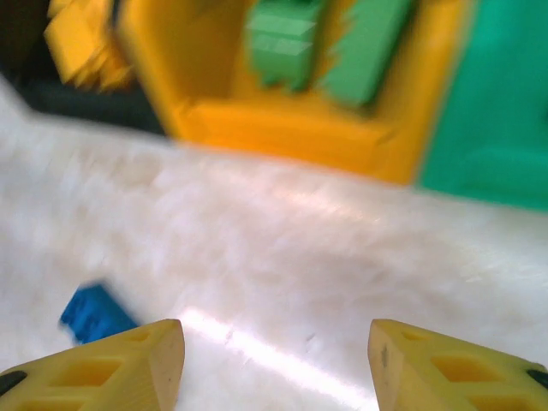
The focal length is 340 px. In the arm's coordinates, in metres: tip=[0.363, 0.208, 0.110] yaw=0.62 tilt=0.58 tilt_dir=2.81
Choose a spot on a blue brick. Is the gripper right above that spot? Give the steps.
Blue brick: pixel (92, 312)
Going straight down, the gripper lands at: (338, 275)
Offset right in the image ≈ -0.158 m
Offset up in the image ≈ -0.031 m
Image right, in the arm's axes = (cos(yaw), sin(yaw)) = (cos(0.62), sin(0.62)) = (0.814, 0.581)
Image up, in the arm's axes = (-sin(yaw), cos(yaw)) = (-0.581, 0.814)
Move = offset right × image right + offset up × image up = -0.158 × (0.814, 0.581) + (-0.031) × (-0.581, 0.814) = (-0.111, -0.117) m
Target = tip + move = (0.363, 0.208) + (-0.111, -0.117) = (0.252, 0.091) m
Distance to move = √((-0.111)² + (-0.117)²) = 0.161 m
Lined up (within 0.02 m)? 0.161 ≥ 0.02, so no
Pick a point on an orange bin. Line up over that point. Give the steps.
Orange bin: pixel (291, 128)
Going straight down, the gripper lands at: (338, 275)
Offset right in the image ≈ -0.012 m
Offset up in the image ≈ 0.071 m
Image right, in the arm's axes = (cos(yaw), sin(yaw)) = (cos(0.62), sin(0.62)) = (0.814, 0.581)
Image up, in the arm's axes = (-sin(yaw), cos(yaw)) = (-0.581, 0.814)
Move = offset right × image right + offset up × image up = -0.012 × (0.814, 0.581) + 0.071 × (-0.581, 0.814) = (-0.051, 0.051) m
Target = tip + move = (0.363, 0.208) + (-0.051, 0.051) = (0.312, 0.259) m
Distance to move = √((-0.051)² + 0.051²) = 0.072 m
Lined up already (within 0.02 m)? 0.072 ≥ 0.02, so no
